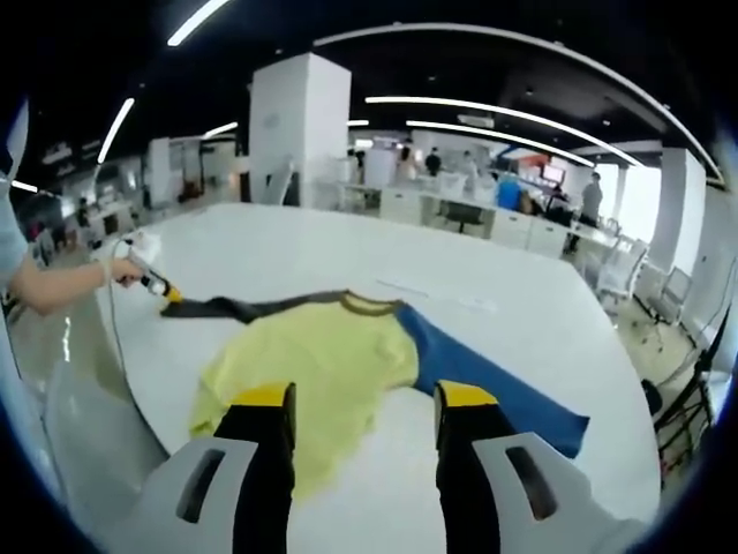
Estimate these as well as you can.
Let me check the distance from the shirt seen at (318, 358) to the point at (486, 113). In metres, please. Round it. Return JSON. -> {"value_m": 6.7}
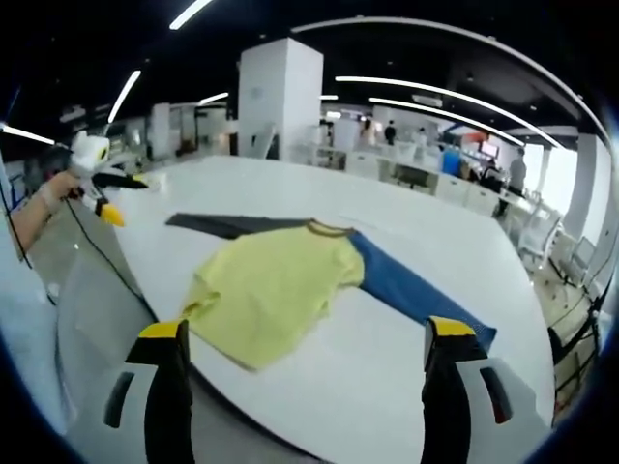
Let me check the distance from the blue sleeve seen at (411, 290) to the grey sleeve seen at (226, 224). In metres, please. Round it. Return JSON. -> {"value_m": 0.5}
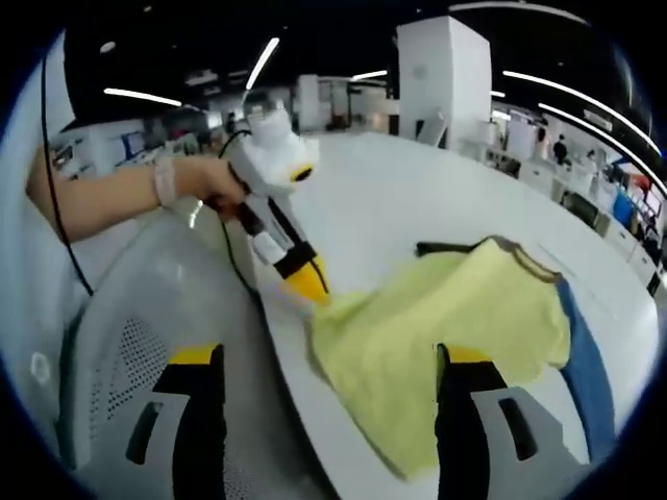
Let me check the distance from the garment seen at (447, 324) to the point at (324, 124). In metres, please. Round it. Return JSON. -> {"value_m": 7.0}
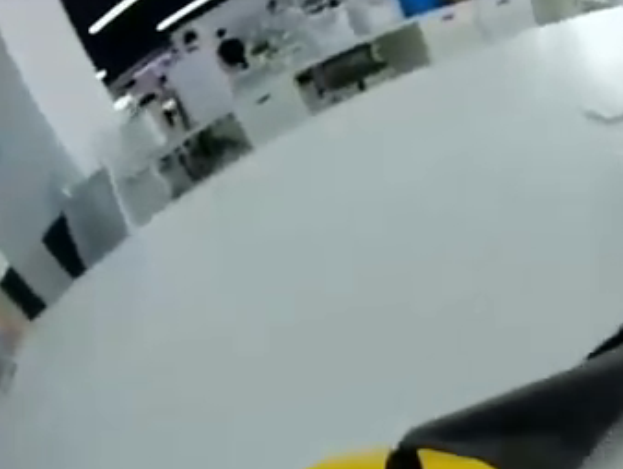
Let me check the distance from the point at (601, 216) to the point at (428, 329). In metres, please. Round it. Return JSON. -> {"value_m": 0.2}
